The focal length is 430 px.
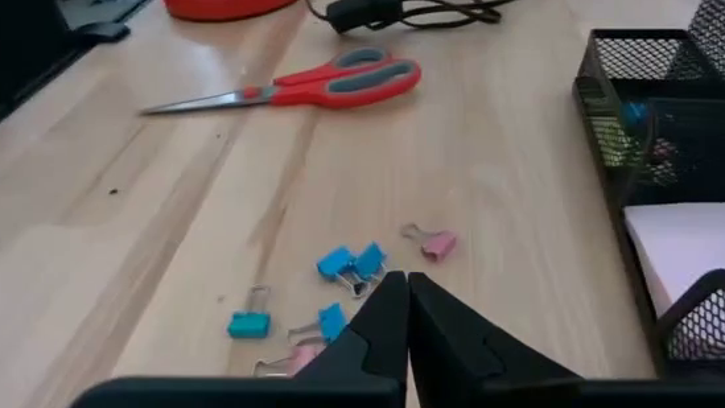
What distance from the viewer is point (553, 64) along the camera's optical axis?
1.015 feet

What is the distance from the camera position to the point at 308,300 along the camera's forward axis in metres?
0.181

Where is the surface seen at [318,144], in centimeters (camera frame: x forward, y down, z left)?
(25.9, -3.6, 2.6)

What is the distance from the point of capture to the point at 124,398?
35 mm

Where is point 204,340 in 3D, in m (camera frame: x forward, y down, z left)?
(0.170, 0.055, 0.064)

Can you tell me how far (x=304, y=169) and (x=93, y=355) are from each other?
0.435 ft

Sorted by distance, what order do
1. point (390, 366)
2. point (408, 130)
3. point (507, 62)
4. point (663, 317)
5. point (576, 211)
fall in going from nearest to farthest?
point (390, 366), point (663, 317), point (576, 211), point (408, 130), point (507, 62)

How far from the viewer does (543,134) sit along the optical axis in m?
0.253

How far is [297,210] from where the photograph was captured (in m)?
0.219

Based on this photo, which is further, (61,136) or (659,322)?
(61,136)

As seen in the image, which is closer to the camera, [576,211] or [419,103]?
[576,211]

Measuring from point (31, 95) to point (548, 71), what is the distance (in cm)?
38.7

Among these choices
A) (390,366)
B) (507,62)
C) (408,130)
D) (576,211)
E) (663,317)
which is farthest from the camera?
(507,62)

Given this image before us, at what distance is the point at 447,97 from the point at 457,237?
123 millimetres

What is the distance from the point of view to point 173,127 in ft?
0.926

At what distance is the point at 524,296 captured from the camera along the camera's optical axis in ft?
0.576

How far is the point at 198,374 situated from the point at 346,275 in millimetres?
71

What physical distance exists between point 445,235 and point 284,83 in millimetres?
167

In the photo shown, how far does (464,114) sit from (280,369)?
0.190m

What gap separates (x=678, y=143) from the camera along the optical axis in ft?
0.605

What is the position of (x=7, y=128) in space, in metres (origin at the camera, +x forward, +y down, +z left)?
(0.296, -0.052, 0.247)

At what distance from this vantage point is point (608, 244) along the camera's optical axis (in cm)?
19.2

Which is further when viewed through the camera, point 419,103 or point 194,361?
point 419,103
